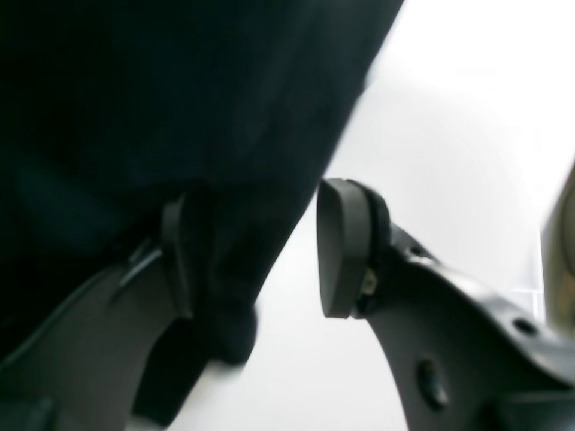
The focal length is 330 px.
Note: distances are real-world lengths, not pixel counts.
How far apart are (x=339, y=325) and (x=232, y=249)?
68mm

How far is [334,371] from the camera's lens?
0.152m

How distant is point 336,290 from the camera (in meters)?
0.089

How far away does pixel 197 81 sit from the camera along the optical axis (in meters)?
0.114

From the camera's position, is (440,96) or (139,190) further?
(440,96)

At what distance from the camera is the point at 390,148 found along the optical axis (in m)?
0.173

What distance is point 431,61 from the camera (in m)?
0.185

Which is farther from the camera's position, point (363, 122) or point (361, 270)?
point (363, 122)

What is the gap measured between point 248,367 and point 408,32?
18.8 cm

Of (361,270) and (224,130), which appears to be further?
(224,130)

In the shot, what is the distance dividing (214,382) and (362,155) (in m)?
0.123

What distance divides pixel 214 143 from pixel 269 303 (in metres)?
0.068

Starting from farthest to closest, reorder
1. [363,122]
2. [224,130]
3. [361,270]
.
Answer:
[363,122]
[224,130]
[361,270]

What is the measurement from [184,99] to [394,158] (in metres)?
0.111

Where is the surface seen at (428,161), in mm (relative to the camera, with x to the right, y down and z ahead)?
(77, -30, 183)

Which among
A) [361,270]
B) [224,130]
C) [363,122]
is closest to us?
[361,270]

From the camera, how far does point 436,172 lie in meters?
0.186

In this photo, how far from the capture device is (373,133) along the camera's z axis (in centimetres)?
16.9

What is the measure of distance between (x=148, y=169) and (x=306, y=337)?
98 mm

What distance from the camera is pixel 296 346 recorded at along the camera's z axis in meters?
0.145

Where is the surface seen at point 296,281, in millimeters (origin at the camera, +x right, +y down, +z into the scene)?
(4, 29, 141)

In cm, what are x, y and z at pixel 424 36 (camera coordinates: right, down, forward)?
(7.5, -9.9, 18.4)

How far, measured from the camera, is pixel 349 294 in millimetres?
90
